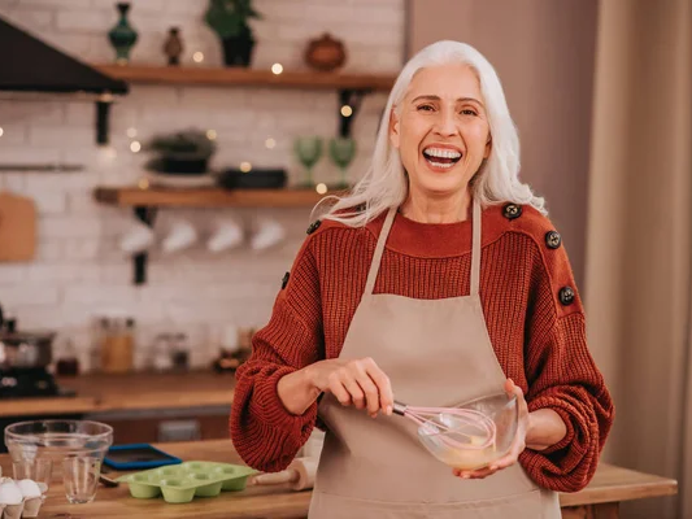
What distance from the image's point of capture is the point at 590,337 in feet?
13.9

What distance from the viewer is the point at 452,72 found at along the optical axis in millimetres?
2231

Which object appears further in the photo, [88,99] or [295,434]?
[88,99]

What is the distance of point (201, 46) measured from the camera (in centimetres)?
483

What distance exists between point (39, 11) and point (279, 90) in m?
1.00

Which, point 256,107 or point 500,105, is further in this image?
point 256,107

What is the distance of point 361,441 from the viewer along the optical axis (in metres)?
2.18

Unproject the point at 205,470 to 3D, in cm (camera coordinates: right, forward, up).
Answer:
(-30, 257, -45)

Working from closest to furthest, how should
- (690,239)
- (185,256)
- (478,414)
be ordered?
(478,414) → (690,239) → (185,256)

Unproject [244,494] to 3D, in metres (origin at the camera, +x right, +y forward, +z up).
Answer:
(-0.21, 2.52, -0.50)

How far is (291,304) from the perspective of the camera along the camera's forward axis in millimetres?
2226

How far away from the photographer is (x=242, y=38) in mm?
4713

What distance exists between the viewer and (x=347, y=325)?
7.27 feet

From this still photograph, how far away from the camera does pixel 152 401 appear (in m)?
4.19

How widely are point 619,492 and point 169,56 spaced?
273cm

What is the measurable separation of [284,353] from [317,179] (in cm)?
289

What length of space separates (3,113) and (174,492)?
258cm

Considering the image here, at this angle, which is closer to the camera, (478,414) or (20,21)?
(478,414)

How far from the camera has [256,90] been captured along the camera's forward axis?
4.92m

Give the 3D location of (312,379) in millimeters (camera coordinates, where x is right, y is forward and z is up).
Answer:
(-57, 2037, -204)

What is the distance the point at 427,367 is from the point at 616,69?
234cm

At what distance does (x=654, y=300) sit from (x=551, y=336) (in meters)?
2.07

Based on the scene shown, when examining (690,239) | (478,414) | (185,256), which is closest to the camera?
(478,414)
